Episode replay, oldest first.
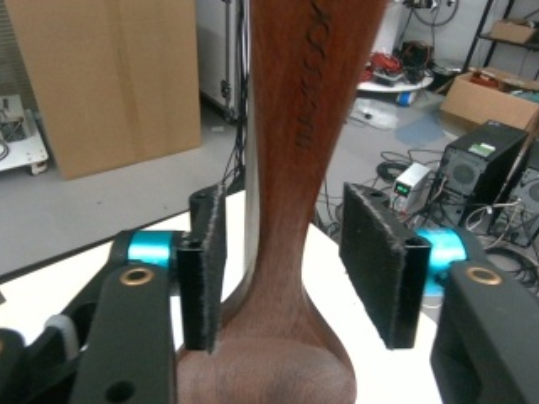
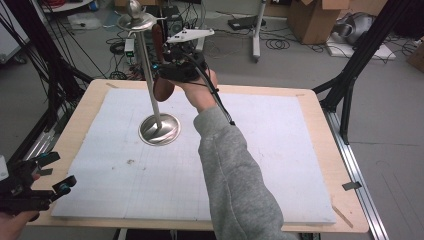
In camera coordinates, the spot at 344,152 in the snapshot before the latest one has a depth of 213 cm.
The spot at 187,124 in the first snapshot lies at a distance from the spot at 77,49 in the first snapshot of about 63 cm.
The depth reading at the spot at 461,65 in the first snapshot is 284 cm.
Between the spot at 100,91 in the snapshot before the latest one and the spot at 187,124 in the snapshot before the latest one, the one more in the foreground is the spot at 100,91 in the snapshot before the latest one.
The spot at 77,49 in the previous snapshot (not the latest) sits 145 cm from the camera.
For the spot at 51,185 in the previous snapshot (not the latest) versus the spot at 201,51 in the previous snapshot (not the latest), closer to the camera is the spot at 51,185 in the previous snapshot (not the latest).
